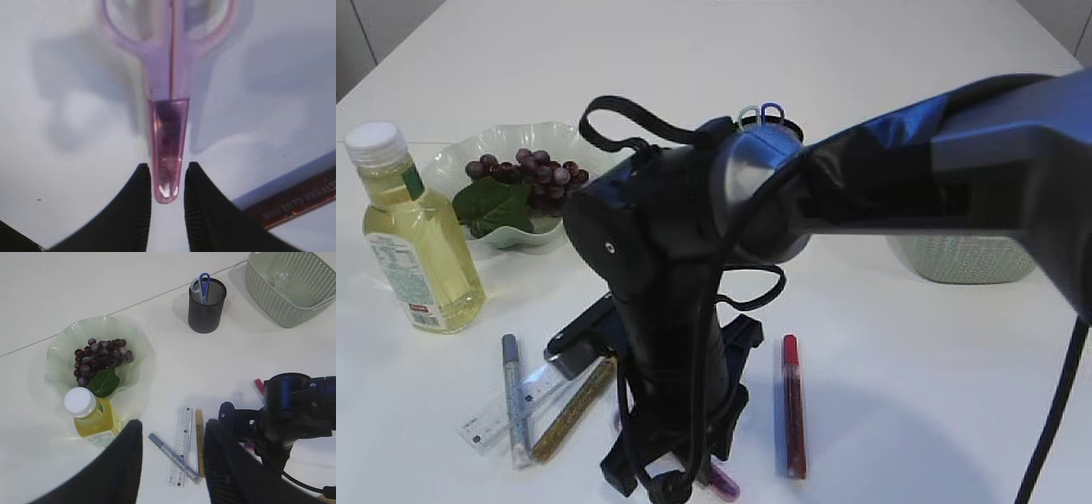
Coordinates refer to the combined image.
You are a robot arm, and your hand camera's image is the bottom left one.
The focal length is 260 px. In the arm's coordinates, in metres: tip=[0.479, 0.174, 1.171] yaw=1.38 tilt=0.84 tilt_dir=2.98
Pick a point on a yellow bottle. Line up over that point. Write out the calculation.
Yellow bottle: at (89, 417)
Where the gripper would land: (178, 487)
Gap right in the picture ≈ -0.126 m
Gap up in the picture ≈ 0.082 m
Picture right, in the arm's axes = (cos(yaw), sin(yaw)) = (cos(1.38), sin(1.38)) = (0.190, 0.982)
Picture up, in the arm's axes = (-sin(yaw), cos(yaw)) = (-0.982, 0.190)
Move = gap right * picture right + gap up * picture up = -0.126 * (0.190, 0.982) + 0.082 * (-0.982, 0.190) = (-0.104, -0.108) m
Goal = tip + move = (0.479, 0.174) + (-0.104, -0.108) = (0.375, 0.066) m
Distance to move = sqrt((-0.104)^2 + (-0.108)^2) = 0.150 m
Lined up already (within 0.02 m)? 0.150 >= 0.02, so no
